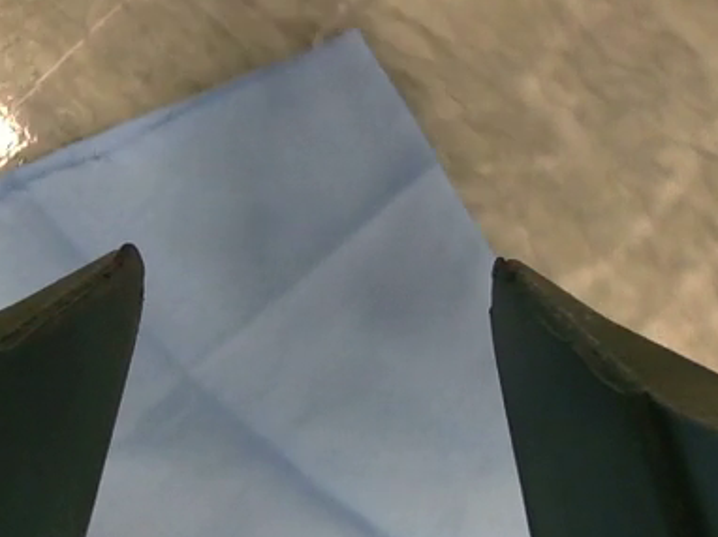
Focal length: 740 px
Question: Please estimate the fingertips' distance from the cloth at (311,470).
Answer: 12.9 cm.

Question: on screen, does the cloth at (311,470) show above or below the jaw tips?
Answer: Below.

